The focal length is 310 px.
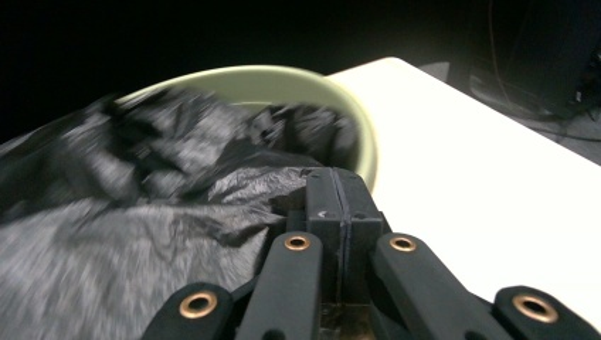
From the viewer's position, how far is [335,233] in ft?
0.257

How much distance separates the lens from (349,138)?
177mm

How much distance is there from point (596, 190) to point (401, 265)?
0.436m

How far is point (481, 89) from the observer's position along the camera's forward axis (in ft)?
5.104

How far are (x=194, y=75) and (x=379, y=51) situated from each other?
1321 mm

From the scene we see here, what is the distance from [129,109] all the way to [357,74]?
0.498 m

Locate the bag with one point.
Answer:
(142, 213)

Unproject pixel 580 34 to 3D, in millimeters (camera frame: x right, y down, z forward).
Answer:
(1074, -519, 1177)

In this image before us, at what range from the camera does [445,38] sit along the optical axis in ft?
4.908

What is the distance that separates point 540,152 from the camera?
413 millimetres

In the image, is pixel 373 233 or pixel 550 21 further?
pixel 550 21

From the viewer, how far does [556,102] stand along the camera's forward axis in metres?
1.365

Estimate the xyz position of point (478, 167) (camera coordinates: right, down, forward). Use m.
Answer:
(0.236, -0.003, 0.405)

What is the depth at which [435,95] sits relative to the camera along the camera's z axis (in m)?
0.545

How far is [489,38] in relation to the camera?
1388 mm

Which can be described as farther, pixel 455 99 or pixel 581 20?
pixel 581 20

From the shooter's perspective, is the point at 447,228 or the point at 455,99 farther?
the point at 455,99

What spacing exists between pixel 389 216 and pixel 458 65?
4.736ft
